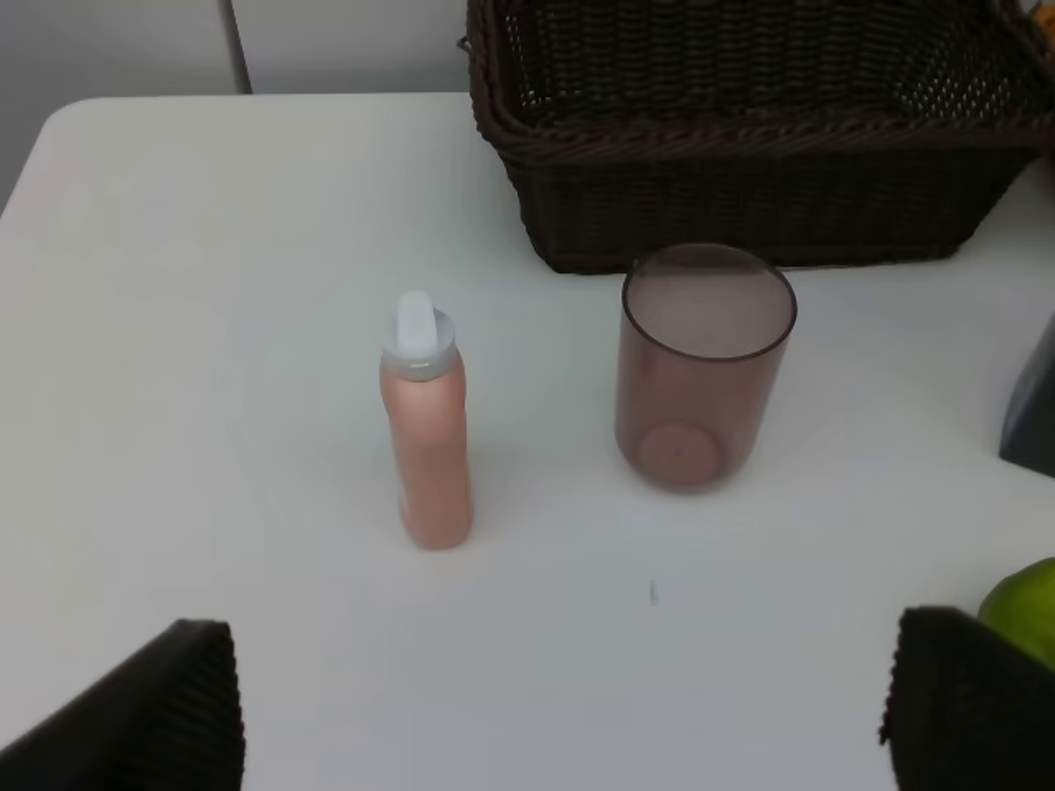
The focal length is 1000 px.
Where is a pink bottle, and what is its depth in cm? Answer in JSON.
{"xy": [422, 371], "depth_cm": 37.1}
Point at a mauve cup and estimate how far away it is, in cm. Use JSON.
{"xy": [709, 312], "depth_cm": 43.9}
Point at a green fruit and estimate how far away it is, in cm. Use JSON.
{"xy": [1016, 610], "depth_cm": 36.6}
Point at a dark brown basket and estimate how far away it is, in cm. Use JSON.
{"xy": [800, 132], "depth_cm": 46.5}
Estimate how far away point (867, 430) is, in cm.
48.4
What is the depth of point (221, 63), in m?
0.669
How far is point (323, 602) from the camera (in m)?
0.424
